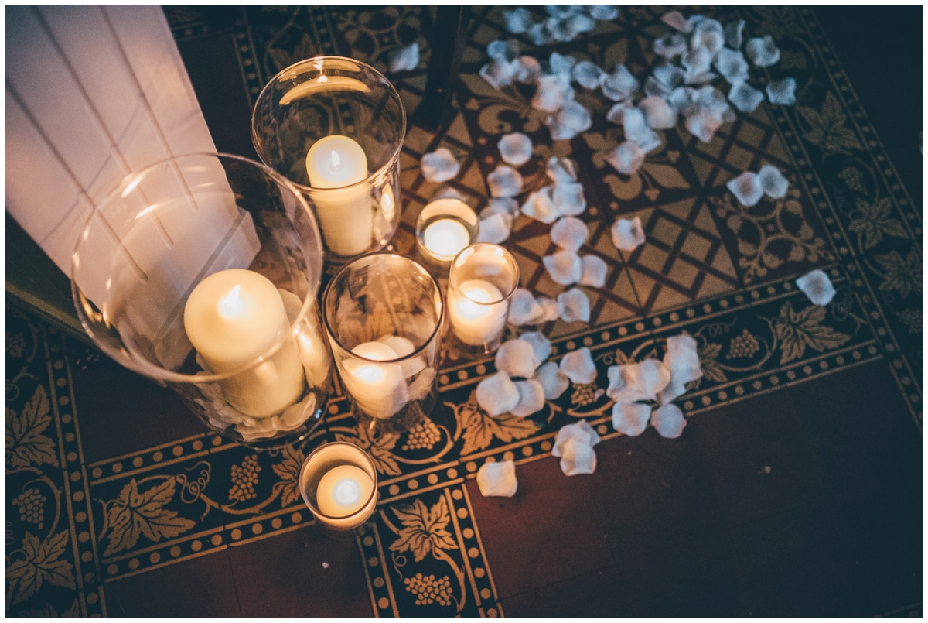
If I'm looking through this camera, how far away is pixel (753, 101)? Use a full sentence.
From the viewpoint of this photo, pixel (753, 101) is 846 millimeters away.
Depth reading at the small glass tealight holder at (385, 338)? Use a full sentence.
Measured from the camera, the small glass tealight holder at (385, 338) is 678 millimeters away.
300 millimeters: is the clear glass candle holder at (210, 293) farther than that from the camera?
Yes
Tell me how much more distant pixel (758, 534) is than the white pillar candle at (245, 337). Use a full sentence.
Compared with the white pillar candle at (245, 337), pixel (758, 534) is farther from the lens by 150 millimeters.
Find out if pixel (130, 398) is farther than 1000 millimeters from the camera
No
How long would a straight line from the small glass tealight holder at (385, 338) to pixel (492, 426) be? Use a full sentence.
A straight line from the small glass tealight holder at (385, 338) to pixel (492, 426) would be 131 millimeters long.
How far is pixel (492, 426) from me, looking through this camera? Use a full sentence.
In this image, the depth of pixel (492, 426) is roughly 710 millimeters.
